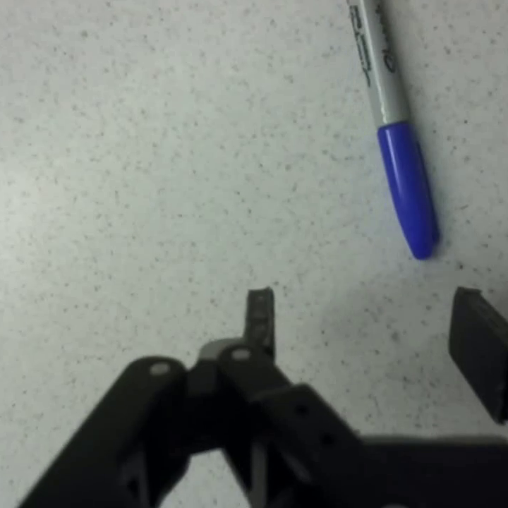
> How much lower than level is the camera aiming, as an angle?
Approximately 72°.
